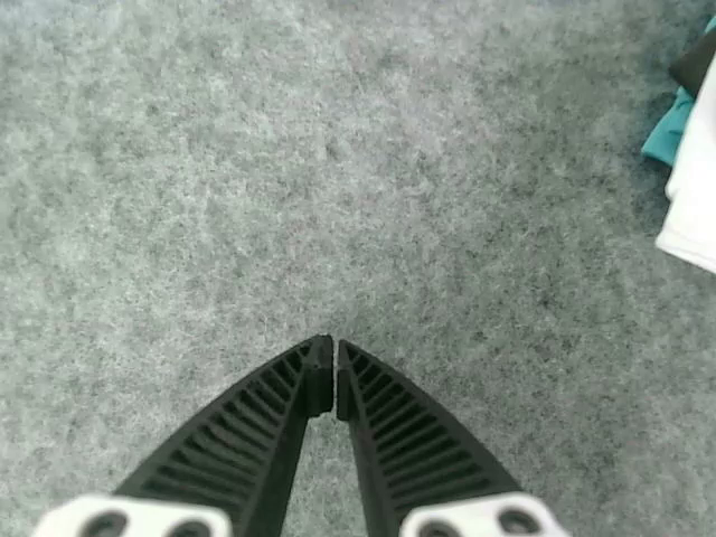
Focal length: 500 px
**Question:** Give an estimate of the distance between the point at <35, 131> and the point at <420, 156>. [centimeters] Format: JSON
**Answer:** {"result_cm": 11.2}

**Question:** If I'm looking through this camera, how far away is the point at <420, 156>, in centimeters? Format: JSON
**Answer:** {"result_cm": 14.5}

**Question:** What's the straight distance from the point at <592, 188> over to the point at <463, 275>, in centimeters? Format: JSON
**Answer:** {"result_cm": 4.4}

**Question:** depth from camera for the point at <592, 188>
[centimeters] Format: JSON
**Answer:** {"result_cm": 14.4}

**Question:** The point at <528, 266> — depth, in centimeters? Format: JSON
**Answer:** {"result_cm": 14.2}

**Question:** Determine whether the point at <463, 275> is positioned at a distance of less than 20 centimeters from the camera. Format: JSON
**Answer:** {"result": true}

